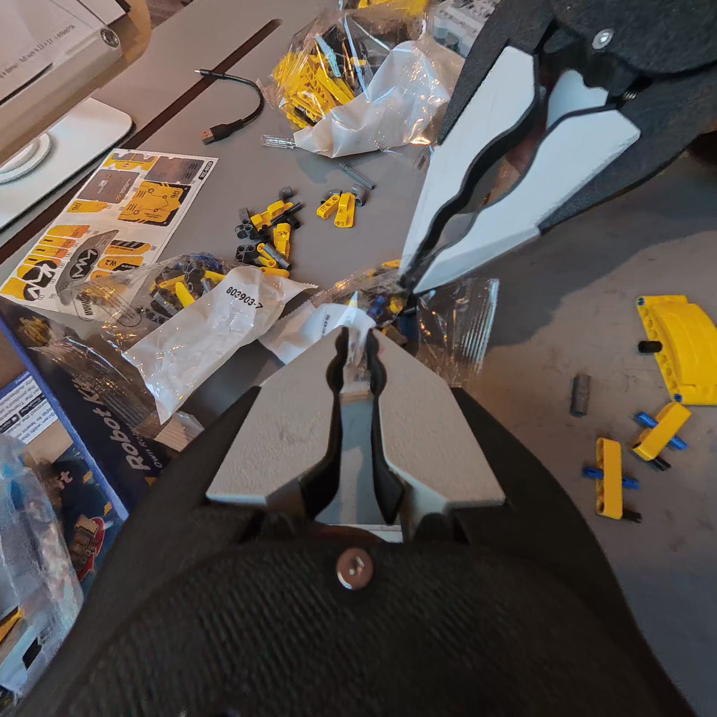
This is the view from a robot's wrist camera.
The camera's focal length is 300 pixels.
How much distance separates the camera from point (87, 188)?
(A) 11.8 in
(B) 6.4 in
A
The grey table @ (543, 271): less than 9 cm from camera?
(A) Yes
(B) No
B
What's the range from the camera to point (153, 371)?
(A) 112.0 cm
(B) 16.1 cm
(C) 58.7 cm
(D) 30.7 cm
B
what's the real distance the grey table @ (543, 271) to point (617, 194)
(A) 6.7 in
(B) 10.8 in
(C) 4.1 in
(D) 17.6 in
C
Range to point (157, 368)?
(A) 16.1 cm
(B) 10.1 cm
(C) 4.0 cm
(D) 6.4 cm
A
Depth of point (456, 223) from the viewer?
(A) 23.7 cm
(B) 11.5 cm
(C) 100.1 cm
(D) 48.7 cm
A
